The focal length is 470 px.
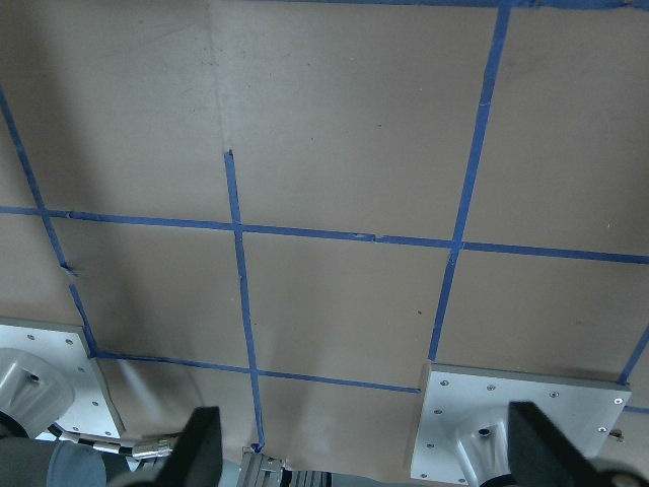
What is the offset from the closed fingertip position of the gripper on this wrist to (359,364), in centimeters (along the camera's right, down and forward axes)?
(3.3, 10.6, 47.7)

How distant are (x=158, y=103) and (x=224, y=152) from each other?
78mm

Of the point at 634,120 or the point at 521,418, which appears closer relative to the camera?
the point at 521,418

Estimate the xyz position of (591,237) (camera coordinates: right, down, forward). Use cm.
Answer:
(27.3, -0.6, 48.4)

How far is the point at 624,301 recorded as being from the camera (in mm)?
523

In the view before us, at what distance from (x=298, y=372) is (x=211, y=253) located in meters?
0.221

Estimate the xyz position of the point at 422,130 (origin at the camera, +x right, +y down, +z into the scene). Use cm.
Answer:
(9.0, -10.7, 44.5)

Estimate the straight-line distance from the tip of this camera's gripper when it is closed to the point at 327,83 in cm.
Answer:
34.1

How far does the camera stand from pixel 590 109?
1.357ft

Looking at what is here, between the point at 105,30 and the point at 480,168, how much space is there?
0.374 m

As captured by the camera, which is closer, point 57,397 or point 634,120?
point 634,120

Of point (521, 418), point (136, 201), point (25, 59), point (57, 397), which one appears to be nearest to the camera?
point (521, 418)

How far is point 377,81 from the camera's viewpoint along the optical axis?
0.426 metres

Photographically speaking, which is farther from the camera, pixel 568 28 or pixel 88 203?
pixel 88 203

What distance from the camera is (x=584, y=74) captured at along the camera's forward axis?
1.310 ft

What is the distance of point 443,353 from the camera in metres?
0.604

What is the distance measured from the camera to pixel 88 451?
58.7 centimetres

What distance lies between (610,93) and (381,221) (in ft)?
0.778

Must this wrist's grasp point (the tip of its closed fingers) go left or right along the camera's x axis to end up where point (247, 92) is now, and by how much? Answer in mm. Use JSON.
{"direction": "left", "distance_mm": 87}

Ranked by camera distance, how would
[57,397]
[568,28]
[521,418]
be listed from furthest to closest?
[57,397]
[568,28]
[521,418]

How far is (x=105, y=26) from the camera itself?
0.431 metres

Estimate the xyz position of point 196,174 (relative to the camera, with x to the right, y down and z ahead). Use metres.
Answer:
(-0.140, -0.075, 0.506)

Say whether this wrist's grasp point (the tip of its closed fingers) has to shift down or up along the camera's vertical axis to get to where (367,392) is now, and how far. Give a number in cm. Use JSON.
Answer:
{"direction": "down", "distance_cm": 15.2}

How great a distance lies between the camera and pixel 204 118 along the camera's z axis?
46.8 cm

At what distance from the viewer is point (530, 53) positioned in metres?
0.396

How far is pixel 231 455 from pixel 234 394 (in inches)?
6.55

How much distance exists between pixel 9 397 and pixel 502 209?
698mm
